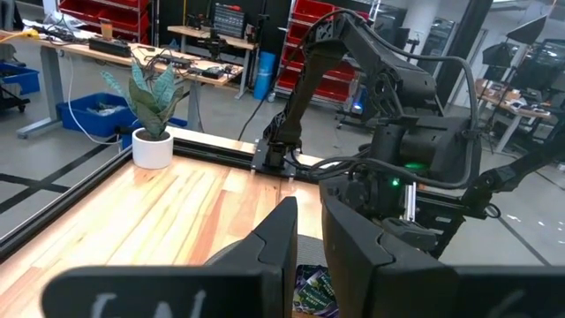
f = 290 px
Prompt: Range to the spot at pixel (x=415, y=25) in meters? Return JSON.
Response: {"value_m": 4.05}

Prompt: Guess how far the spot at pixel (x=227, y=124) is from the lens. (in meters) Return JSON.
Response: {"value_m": 3.48}

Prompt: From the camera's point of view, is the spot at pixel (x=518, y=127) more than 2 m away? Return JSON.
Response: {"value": true}

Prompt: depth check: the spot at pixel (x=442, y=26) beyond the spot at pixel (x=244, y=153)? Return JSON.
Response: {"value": true}

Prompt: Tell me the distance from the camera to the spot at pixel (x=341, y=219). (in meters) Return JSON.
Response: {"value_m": 0.08}

